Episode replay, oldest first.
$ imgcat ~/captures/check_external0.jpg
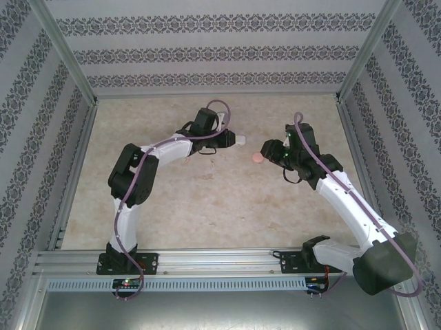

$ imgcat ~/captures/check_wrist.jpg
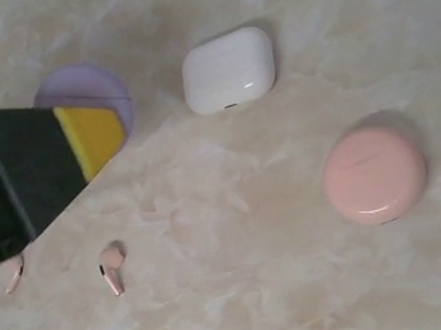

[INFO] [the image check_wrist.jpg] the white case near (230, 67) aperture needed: 5.9 centimetres
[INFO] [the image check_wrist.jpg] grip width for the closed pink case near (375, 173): 4.7 centimetres
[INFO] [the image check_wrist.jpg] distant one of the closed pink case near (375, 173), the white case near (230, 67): the white case
